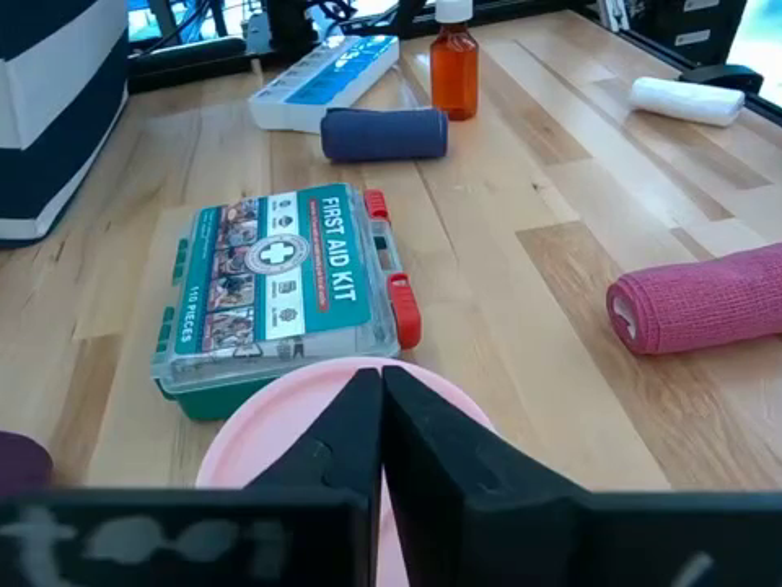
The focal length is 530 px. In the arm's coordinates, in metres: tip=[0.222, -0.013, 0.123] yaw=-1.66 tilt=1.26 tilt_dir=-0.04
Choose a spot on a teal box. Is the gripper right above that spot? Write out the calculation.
Teal box: pixel (282, 281)
Spot straight below the gripper: below the picture
Offset right in the picture ≈ -0.054 m
Offset up in the picture ≈ 0.163 m
Picture right, in the arm's axes = (cos(yaw), sin(yaw)) = (cos(-1.66), sin(-1.66)) = (-0.089, -0.996)
Picture up, in the arm's axes = (-sin(yaw), cos(yaw)) = (0.996, -0.089)
Move = offset right × picture right + offset up × picture up = -0.054 × (-0.089, -0.996) + 0.163 × (0.996, -0.089) = (0.167, 0.039) m
Target = tip + move = (0.222, -0.013) + (0.167, 0.039) = (0.389, 0.026) m
Length of the move = √(0.167² + 0.039²) = 0.171 m
Lined up (within 0.02 m)? 0.171 ≥ 0.02, so no
